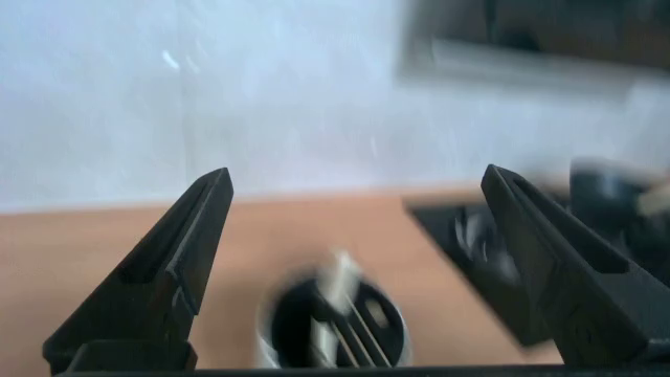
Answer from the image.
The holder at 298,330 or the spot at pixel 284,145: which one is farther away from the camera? the spot at pixel 284,145
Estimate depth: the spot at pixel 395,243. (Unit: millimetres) 831 mm
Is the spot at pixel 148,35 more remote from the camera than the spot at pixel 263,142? nope
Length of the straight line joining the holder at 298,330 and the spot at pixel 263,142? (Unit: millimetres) 483 mm
